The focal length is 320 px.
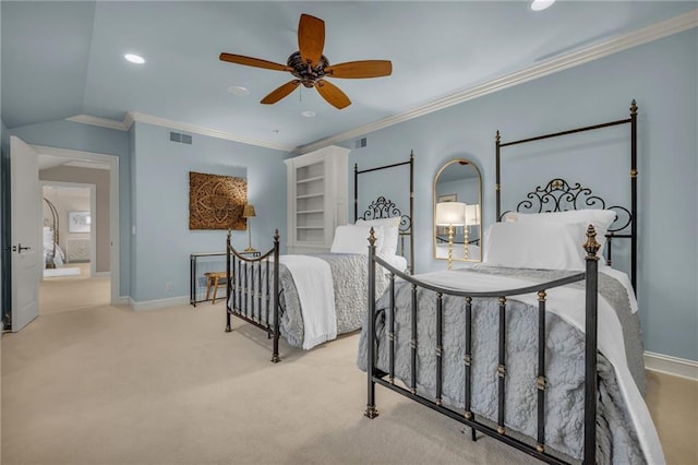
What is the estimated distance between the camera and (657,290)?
8.33 ft

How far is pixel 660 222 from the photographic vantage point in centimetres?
252

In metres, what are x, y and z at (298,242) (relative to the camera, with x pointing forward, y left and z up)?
(5.63, 0.88, -0.18)

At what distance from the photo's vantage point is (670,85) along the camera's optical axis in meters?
2.50

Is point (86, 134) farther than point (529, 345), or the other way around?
point (86, 134)

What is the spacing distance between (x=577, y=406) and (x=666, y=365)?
209 centimetres

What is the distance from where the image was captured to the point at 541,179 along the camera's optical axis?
313 cm

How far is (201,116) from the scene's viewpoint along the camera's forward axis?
4395mm

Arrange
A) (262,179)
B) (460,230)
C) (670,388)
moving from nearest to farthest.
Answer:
(670,388)
(460,230)
(262,179)

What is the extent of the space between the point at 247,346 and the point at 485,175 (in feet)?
9.97

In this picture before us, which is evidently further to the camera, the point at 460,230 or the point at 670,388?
the point at 460,230

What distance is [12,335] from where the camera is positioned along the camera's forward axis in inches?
131

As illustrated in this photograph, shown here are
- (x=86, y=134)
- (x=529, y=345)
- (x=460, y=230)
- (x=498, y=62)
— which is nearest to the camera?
(x=529, y=345)

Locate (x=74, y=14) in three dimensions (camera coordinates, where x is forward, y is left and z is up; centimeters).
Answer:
(221, 187, 149)

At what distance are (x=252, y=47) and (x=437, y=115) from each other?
228 centimetres

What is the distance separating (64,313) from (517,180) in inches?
224

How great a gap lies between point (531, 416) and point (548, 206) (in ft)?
7.59

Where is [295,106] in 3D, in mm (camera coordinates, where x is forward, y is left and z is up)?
(4129, 690, 1610)

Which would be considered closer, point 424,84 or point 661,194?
point 661,194

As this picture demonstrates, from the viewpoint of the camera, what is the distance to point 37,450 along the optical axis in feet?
5.29

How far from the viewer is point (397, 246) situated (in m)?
4.32

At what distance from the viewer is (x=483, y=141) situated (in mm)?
3568

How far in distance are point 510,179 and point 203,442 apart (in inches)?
132
